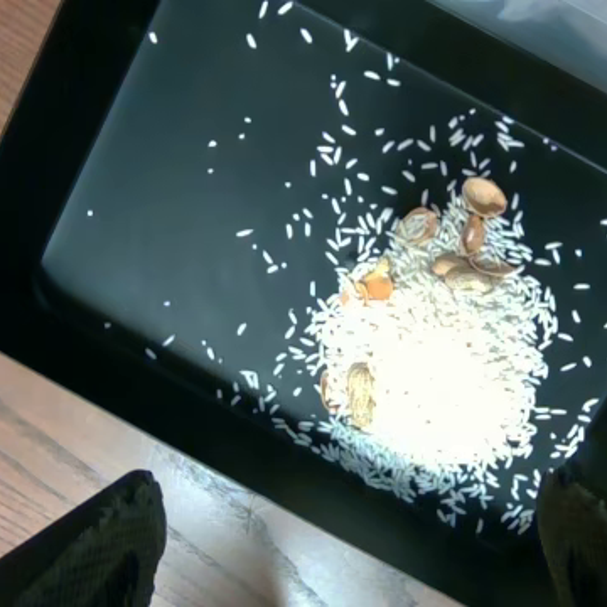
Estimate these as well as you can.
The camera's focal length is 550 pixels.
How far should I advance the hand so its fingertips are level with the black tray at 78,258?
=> About 15.8 centimeters
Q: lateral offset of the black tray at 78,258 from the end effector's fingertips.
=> 12.0 centimeters to the left
